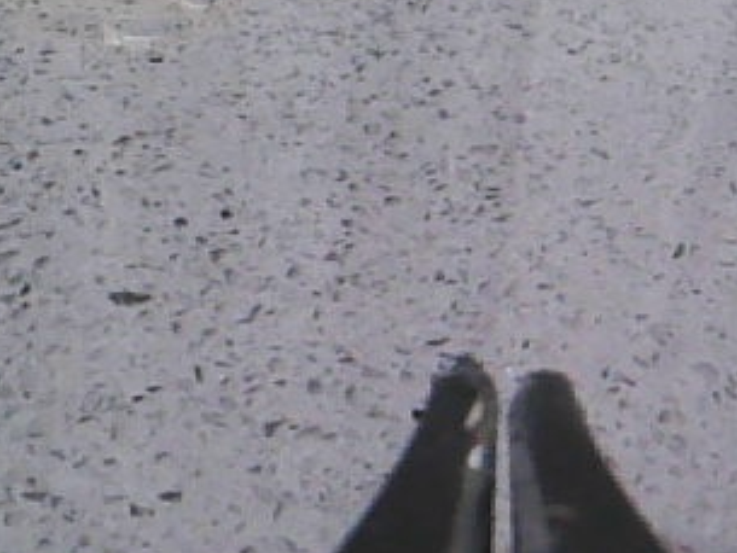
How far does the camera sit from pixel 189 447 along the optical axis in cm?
17.0

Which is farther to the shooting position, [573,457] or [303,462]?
[303,462]

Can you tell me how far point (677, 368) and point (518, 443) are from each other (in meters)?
0.089

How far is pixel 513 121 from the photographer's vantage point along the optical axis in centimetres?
22.6

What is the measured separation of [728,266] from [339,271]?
2.58 inches

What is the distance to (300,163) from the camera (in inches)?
8.51

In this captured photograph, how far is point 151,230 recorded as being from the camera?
20.3cm

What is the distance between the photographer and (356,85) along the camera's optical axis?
234 mm

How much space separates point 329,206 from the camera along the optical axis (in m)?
0.207

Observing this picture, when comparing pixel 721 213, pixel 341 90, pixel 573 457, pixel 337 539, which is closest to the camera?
pixel 573 457

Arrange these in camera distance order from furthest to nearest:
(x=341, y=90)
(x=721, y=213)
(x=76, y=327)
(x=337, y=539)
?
(x=341, y=90) → (x=721, y=213) → (x=76, y=327) → (x=337, y=539)

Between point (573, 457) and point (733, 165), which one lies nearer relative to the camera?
point (573, 457)

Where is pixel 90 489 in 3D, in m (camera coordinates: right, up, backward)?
(-0.036, -0.027, -0.166)

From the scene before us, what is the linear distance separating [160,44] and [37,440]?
0.329 feet

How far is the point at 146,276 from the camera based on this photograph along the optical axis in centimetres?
19.5

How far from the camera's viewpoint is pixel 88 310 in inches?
7.45

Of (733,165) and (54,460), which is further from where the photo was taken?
(733,165)

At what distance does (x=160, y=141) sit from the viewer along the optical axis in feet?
0.723

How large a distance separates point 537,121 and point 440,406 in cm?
13.0

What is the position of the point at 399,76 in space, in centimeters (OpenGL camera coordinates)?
(0.6, 4.0, -23.7)

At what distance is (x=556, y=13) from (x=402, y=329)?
4.03 inches

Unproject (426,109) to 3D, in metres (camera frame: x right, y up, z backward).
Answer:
(0.011, 0.032, -0.228)

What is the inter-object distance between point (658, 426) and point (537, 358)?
0.021 meters
